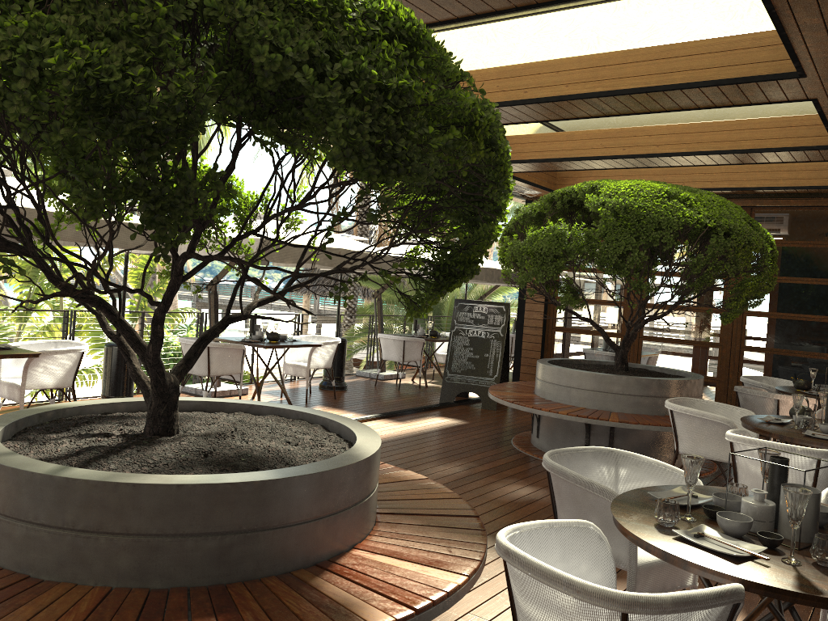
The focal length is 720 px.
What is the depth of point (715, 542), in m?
2.297
